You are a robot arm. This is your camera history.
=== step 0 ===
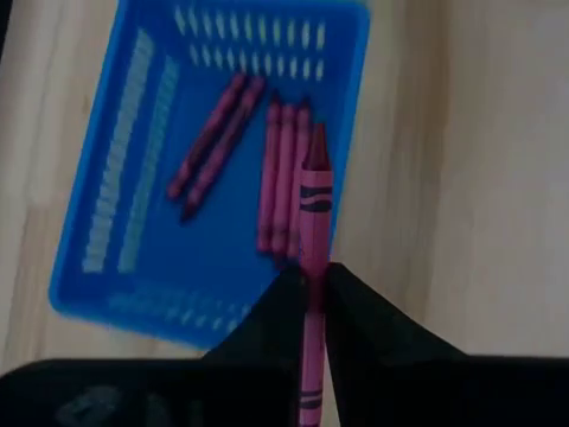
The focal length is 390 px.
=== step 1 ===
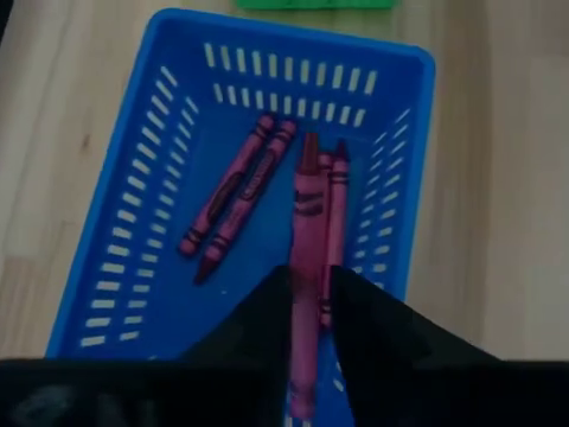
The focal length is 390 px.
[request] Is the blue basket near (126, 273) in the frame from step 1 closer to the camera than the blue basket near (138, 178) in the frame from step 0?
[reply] Yes
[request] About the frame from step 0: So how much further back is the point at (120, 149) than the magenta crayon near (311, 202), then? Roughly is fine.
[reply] 0.09 metres
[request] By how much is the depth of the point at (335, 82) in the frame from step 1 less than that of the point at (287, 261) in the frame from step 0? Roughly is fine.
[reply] 0.04 metres
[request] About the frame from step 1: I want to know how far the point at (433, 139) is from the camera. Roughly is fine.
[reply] 0.20 metres
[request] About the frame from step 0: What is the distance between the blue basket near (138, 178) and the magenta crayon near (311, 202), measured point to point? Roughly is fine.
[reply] 0.13 metres
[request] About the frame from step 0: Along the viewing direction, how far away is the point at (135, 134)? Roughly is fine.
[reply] 0.19 metres
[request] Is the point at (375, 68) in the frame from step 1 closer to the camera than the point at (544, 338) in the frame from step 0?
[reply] Yes
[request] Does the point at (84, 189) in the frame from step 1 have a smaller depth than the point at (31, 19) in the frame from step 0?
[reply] Yes
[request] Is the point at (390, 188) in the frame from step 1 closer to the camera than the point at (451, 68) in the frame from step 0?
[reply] Yes
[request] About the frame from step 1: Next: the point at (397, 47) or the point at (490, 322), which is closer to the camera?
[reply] The point at (397, 47)
